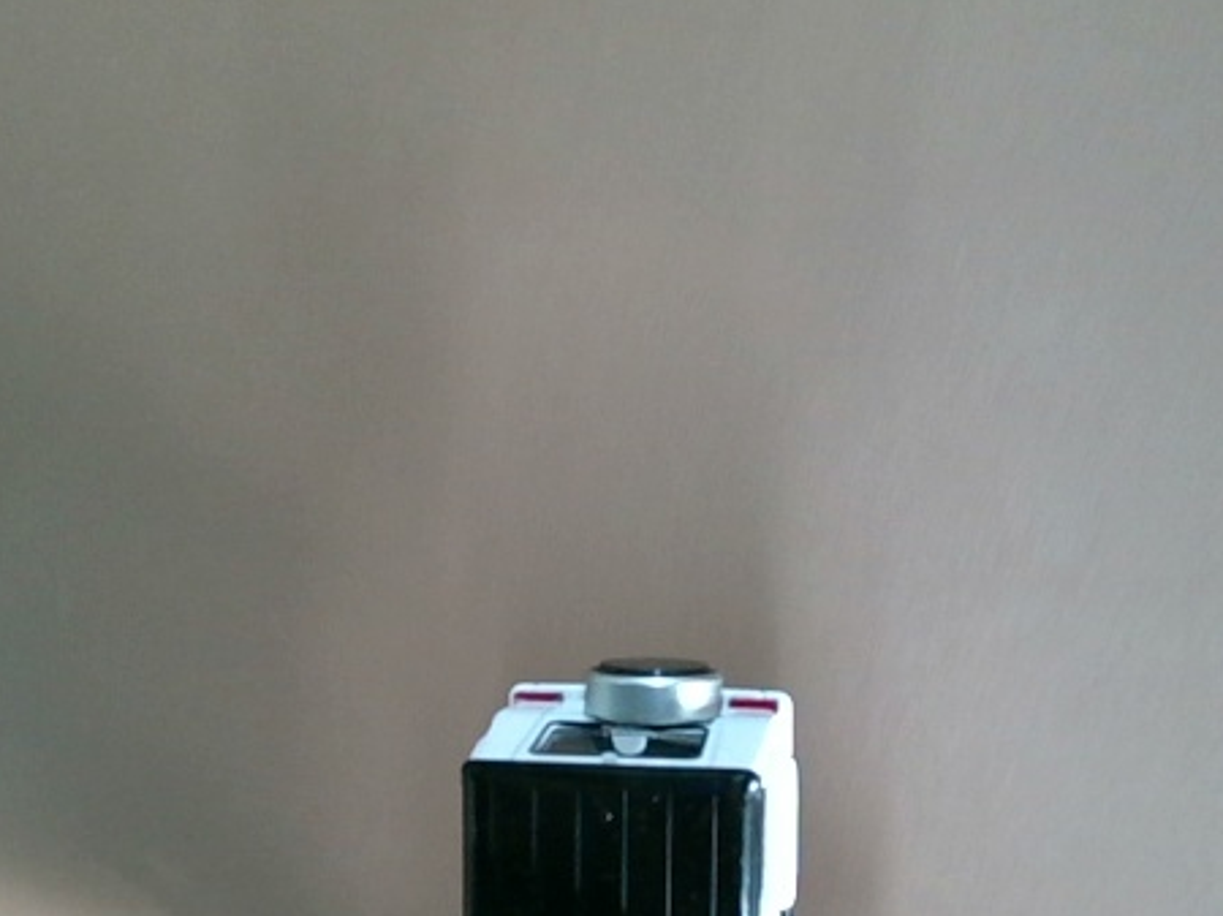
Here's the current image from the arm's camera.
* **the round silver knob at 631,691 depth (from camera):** 15.5 cm
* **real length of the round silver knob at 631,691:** 2.0 cm
